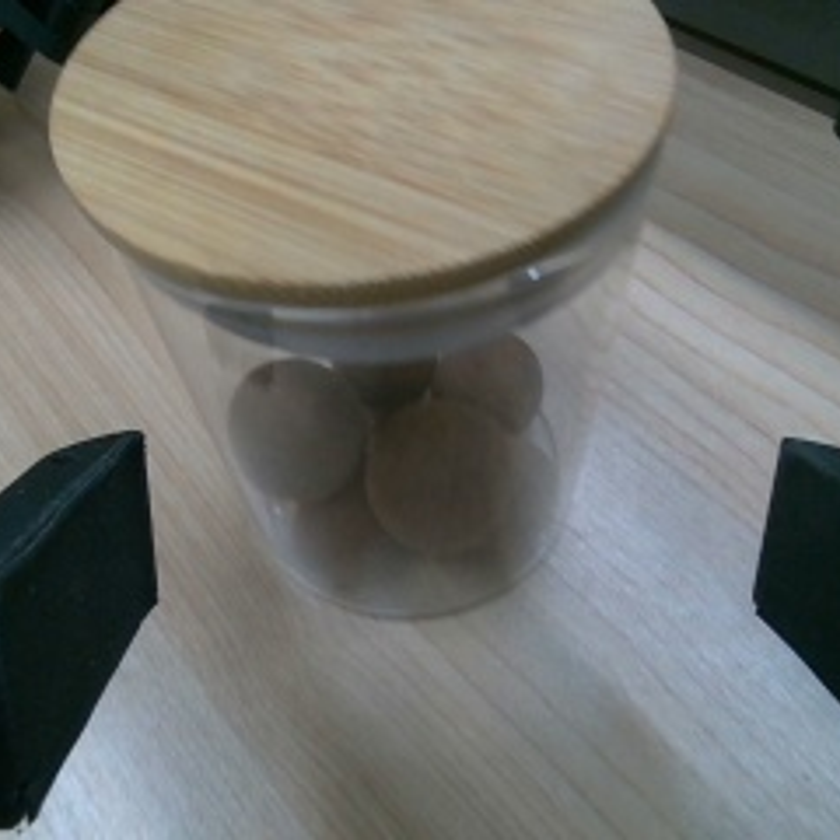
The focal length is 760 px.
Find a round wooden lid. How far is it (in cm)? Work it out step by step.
Location: (330, 152)
Edge pixels: (54, 152), (652, 152)
Size in the image = 652 - 54 = 598 px
True size ~ 6.0 cm
Depth = focal length * true size / size in the image = 760 * 6.0 / 598 = 7.6 cm
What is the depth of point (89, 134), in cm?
8.0
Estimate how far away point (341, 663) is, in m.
0.133
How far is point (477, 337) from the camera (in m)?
0.075
